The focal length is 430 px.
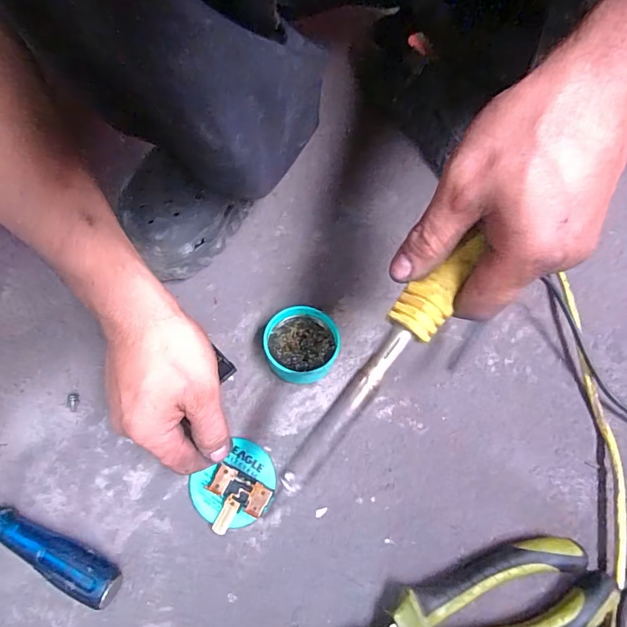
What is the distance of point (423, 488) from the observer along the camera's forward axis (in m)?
0.323

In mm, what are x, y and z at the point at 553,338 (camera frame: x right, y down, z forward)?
(207, 23, 387)

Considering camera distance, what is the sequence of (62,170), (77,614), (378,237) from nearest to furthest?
(62,170)
(77,614)
(378,237)

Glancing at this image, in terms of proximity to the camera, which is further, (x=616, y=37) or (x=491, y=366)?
(x=491, y=366)

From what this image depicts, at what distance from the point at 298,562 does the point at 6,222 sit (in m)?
0.290

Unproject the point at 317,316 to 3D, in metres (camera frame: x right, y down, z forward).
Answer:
(0.002, 0.003, 0.356)

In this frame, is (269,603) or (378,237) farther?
(378,237)

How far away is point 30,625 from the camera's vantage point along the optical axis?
0.267m

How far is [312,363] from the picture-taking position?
1.145ft

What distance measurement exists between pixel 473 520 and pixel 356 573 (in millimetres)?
94

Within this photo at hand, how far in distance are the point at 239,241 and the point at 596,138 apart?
0.300 m

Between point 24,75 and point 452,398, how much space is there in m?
0.362

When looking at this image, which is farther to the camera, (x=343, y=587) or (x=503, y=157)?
(x=343, y=587)

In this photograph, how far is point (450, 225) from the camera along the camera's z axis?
8.63 inches

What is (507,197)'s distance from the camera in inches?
7.79

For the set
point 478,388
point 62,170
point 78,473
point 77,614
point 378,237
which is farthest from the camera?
point 378,237

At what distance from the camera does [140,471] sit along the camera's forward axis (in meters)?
0.317

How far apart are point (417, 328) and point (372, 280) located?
17.3cm

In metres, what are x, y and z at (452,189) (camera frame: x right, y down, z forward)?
(0.065, -0.058, 0.212)

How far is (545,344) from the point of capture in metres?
0.383

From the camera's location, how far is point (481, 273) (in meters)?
0.224

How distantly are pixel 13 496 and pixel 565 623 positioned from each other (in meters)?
0.391

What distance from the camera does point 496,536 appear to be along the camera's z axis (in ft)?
1.010
